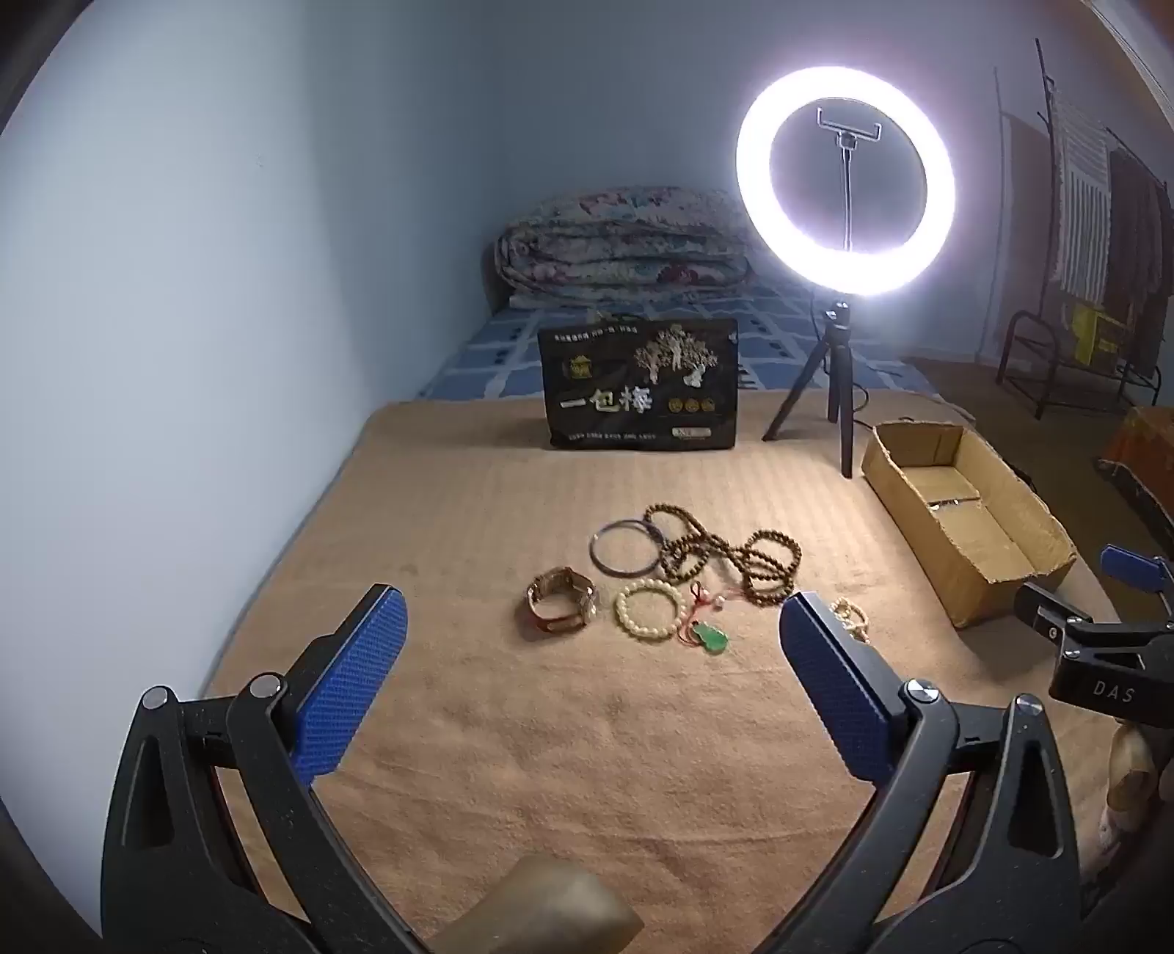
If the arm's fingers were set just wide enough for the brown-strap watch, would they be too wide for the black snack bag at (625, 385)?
no

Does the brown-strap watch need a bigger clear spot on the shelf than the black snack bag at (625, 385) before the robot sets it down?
no

